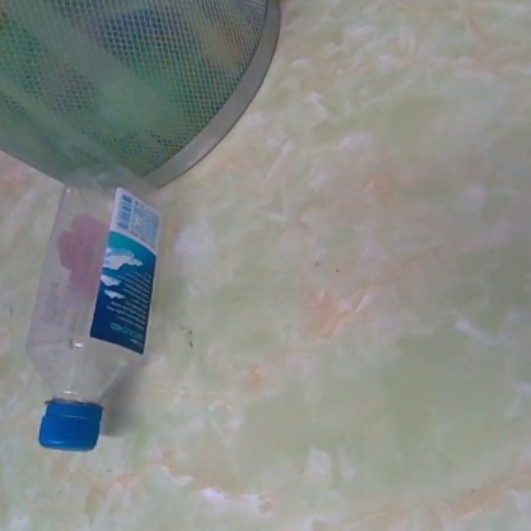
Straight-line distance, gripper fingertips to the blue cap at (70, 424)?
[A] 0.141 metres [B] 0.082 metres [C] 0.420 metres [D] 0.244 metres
[D]
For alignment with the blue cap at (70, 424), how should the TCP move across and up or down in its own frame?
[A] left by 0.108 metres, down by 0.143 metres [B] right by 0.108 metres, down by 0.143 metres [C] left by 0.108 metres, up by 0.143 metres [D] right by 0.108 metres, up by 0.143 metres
[A]
